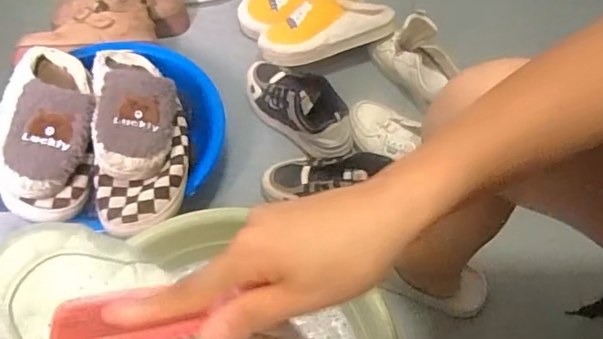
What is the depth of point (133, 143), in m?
0.724
